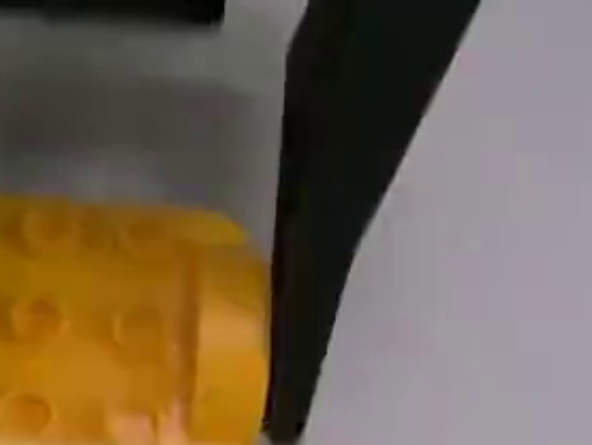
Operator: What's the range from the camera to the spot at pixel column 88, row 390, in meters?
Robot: about 0.124 m
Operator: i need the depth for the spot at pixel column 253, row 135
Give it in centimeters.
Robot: about 18.5 cm
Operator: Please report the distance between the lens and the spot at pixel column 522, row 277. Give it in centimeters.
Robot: about 18.2 cm
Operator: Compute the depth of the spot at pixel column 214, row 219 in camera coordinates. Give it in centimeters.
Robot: about 14.8 cm
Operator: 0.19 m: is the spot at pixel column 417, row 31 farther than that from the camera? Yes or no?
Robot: no
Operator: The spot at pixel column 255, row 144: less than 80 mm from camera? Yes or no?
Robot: no
